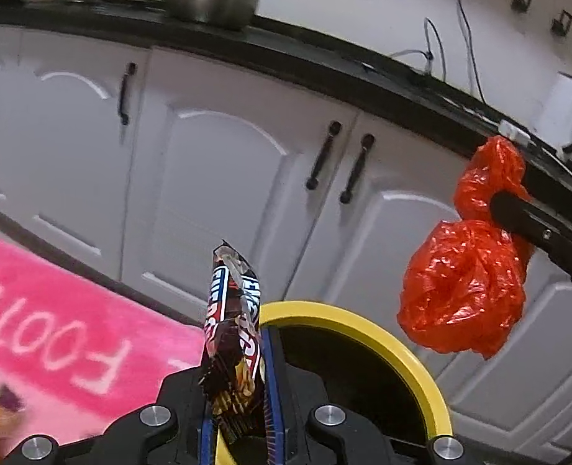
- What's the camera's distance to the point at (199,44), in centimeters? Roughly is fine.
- 58 centimeters.
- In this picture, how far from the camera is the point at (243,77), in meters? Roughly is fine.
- 0.61 meters.
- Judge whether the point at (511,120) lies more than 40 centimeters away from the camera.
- Yes.
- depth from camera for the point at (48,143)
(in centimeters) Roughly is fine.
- 78 centimeters.
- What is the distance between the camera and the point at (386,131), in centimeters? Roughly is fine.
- 59 centimeters.
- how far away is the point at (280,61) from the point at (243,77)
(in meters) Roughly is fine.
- 0.08 meters.
